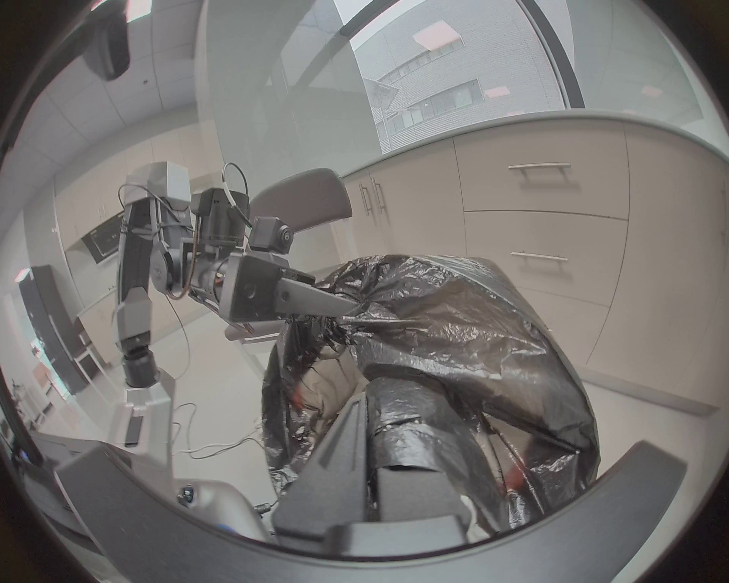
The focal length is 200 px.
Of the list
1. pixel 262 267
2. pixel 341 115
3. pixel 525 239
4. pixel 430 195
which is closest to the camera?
pixel 262 267

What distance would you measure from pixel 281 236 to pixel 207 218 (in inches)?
3.32

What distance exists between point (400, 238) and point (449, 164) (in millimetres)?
347

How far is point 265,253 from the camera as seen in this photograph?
0.535 feet

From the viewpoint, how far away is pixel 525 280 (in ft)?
1.535

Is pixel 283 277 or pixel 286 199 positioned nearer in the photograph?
pixel 283 277

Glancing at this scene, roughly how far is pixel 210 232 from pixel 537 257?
0.655 metres

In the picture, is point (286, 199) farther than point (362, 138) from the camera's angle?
No

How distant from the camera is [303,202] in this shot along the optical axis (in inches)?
25.62

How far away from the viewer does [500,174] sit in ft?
1.305

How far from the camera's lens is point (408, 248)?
771mm

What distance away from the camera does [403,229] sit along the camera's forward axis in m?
0.748

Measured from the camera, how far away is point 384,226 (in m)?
0.819

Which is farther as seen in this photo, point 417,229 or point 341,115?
point 341,115

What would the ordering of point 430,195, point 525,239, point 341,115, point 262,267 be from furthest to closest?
point 341,115
point 430,195
point 525,239
point 262,267

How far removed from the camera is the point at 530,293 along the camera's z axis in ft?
1.544

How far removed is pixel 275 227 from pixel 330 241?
103.3 centimetres

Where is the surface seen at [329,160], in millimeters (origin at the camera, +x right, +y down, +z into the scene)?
(-209, -783, 1029)

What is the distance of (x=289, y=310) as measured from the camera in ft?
0.478

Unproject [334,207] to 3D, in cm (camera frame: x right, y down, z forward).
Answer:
(-10.6, -30.0, 65.6)

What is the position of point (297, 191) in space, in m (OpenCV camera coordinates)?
(-0.242, -0.360, 0.639)

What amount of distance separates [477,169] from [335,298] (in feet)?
1.822

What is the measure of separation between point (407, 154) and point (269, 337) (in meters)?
0.695
